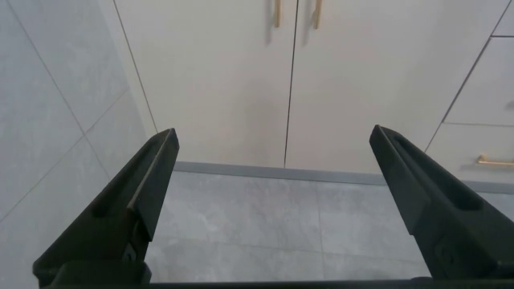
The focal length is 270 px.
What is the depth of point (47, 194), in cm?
47.6
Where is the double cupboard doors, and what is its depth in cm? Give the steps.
Position in the image: (233, 88)
Opposite edges: (143, 86), (459, 86)
Span in pixels = 459 − 143 = 316 px
True span ≈ 79.8 cm
Distance from the camera = focal length × true span / span in pixels = 270 × 79.8 / 316 = 68.2 cm
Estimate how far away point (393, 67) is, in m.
0.615
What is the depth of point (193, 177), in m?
0.995
